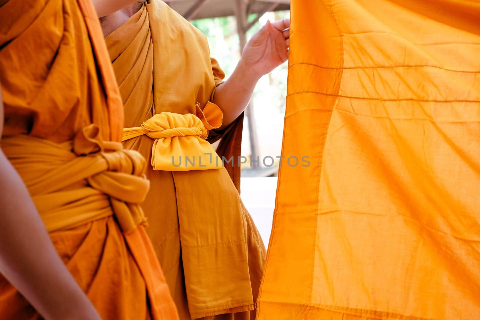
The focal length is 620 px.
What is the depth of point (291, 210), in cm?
179.5
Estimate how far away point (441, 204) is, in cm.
170.1
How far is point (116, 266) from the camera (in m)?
1.355
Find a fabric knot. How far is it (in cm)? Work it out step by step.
Position in the image: (181, 139)
Edges: (124, 140), (220, 125)
Apparent size = √((220 - 124)² + (140 - 125)²) = 97 px
Real size ≈ 30.0 cm
Depth = focal length × real size / apparent size = 620 × 30.0 / 97 = 191.8 cm
